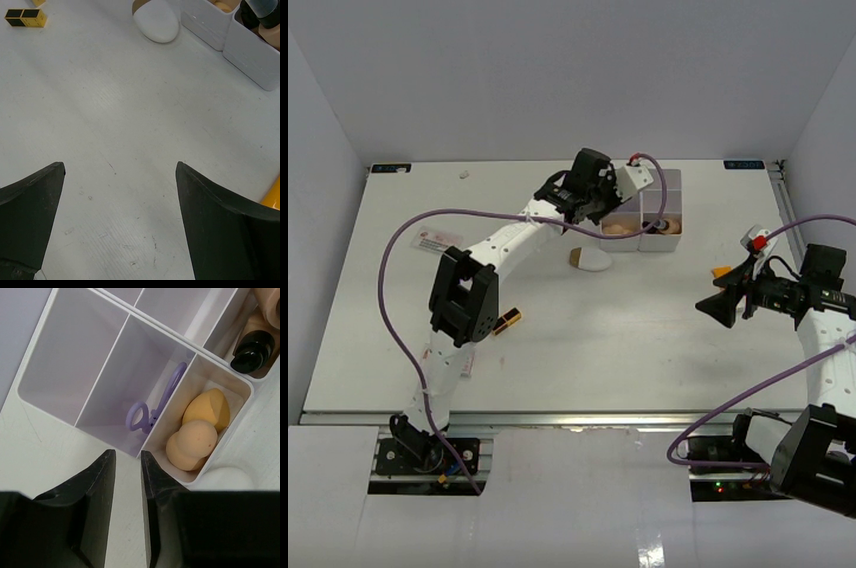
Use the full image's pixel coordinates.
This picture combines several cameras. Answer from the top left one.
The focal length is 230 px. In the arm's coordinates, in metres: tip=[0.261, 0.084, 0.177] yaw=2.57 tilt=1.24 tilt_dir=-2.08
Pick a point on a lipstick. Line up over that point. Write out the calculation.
Lipstick: at (25, 17)
Where the gripper would land: (146, 197)
Error right in the picture ≈ -0.214 m
Error up in the picture ≈ 0.326 m
Picture right, in the arm's axes = (cos(yaw), sin(yaw)) = (cos(2.57), sin(2.57)) = (-0.841, 0.541)
Picture up, in the arm's axes = (-sin(yaw), cos(yaw)) = (-0.541, -0.841)
Move = error right × picture right + error up × picture up = -0.214 × (-0.841, 0.541) + 0.326 × (-0.541, -0.841) = (0.004, -0.390) m
Target = tip + move = (0.261, 0.084) + (0.004, -0.390) = (0.265, -0.306) m
Length of the move = √(0.004² + (-0.390)²) = 0.390 m
Already lined up (within 0.02 m)? 0.390 ≥ 0.02, so no
